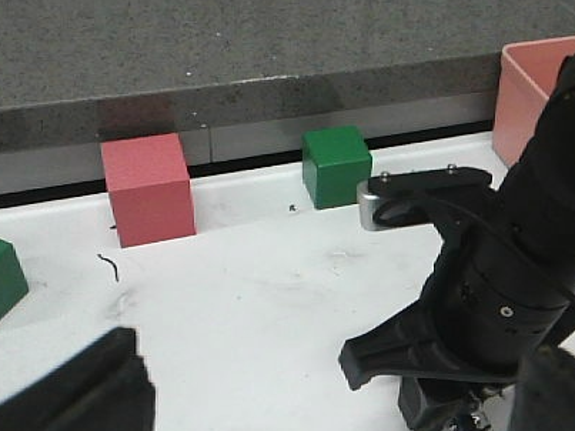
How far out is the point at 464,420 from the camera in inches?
15.37

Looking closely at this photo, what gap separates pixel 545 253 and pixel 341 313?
24.5cm

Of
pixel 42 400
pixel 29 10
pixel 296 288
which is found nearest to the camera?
pixel 42 400

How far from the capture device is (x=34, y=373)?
1.573 ft

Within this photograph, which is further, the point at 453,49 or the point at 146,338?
the point at 453,49

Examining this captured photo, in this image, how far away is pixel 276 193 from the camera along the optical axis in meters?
0.61

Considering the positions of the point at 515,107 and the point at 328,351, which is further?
the point at 515,107

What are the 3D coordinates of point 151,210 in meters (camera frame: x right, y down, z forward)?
(-0.102, -0.004, 0.543)

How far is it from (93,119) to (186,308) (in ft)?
0.55

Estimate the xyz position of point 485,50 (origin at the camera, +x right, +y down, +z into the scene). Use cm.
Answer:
(17.6, -14.6, 61.1)

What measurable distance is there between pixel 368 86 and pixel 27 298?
0.32m

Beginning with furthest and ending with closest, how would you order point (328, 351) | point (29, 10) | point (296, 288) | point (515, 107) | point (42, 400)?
point (29, 10) → point (515, 107) → point (296, 288) → point (328, 351) → point (42, 400)

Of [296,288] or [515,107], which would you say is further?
[515,107]

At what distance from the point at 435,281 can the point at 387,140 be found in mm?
333

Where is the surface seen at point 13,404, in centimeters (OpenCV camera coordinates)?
(-3.0, 2.1, 8.1)

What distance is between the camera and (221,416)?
0.45m

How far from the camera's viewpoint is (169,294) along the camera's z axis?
52.8cm

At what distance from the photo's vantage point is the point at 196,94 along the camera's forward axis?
22.28 inches

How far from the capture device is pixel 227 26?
2.078ft

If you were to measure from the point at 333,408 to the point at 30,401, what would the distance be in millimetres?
392

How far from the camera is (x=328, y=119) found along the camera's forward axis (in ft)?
2.03

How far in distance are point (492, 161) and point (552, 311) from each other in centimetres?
35.1

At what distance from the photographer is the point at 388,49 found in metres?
0.61
